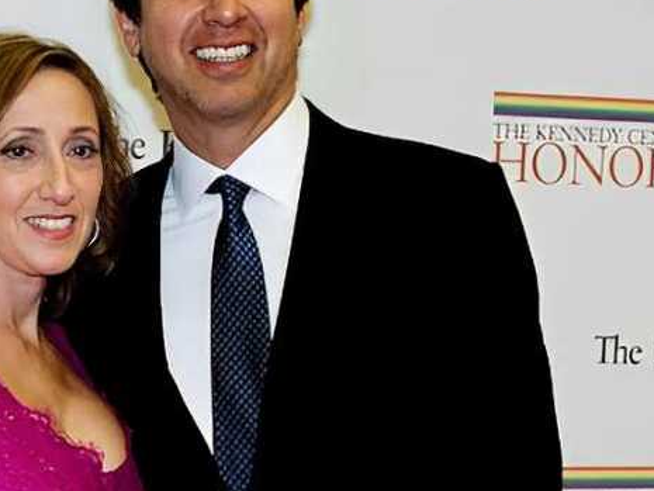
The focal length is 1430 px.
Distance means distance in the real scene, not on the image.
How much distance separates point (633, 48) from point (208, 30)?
1074mm

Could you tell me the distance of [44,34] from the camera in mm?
2264

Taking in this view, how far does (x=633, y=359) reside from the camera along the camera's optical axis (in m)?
2.58

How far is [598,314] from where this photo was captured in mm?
2565

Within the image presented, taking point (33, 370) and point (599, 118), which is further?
point (599, 118)

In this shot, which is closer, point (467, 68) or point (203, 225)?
point (203, 225)

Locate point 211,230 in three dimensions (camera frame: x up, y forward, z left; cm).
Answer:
(2, 180, 15)

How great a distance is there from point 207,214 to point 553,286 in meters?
0.91

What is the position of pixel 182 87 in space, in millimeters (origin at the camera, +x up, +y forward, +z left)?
(194, 1750, 177)

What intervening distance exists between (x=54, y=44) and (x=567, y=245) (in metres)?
1.15

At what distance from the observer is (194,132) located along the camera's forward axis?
5.90ft

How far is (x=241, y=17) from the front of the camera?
5.68ft

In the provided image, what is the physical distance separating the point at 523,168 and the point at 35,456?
1.20 m

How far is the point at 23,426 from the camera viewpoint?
1.59 meters

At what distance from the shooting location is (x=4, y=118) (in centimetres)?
163

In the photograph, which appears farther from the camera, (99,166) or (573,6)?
(573,6)

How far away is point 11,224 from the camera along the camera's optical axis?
164 centimetres

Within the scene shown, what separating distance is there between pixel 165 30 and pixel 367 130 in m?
0.72

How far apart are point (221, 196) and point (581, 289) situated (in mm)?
962

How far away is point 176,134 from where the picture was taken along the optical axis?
185cm

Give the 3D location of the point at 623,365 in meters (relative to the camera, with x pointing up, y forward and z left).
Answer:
(-0.21, 2.58, -0.51)
